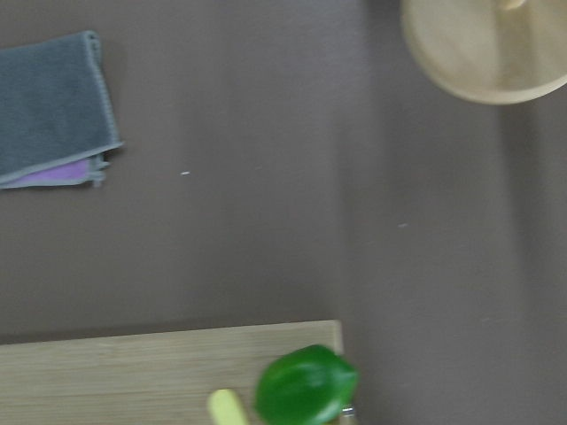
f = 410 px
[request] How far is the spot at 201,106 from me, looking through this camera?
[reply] 34.4 centimeters
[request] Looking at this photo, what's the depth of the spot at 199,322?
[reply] 33.5 centimeters
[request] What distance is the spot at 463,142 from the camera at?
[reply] 31.4 centimeters
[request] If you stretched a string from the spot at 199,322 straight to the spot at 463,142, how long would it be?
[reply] 25.3 centimeters
